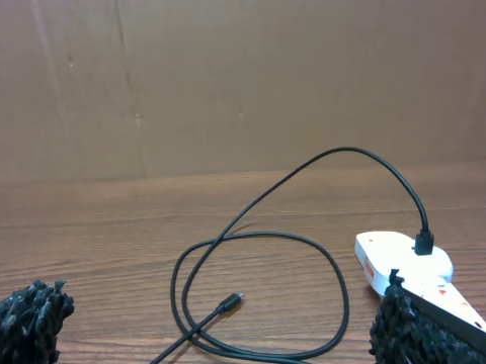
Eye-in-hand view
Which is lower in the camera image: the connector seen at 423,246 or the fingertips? The fingertips are lower in the camera image.
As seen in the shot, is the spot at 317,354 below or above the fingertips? The spot at 317,354 appears below the fingertips in the shot.
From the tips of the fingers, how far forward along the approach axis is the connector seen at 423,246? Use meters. Something like 0.165 m.
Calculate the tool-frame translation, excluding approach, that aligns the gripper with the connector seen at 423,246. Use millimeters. To center the connector seen at 423,246 on the tool axis, the gripper moves 176 mm right and 99 mm down.
